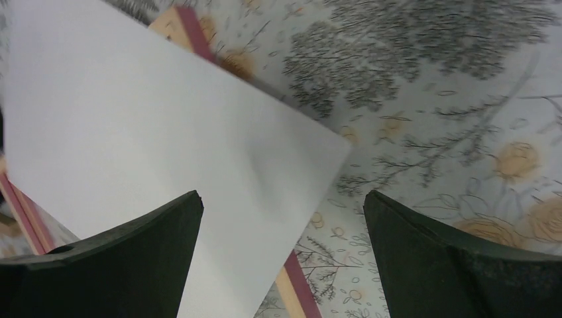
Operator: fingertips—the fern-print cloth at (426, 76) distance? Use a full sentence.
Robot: The gap from the gripper tips to the fern-print cloth at (426, 76) is around 4.2 inches.
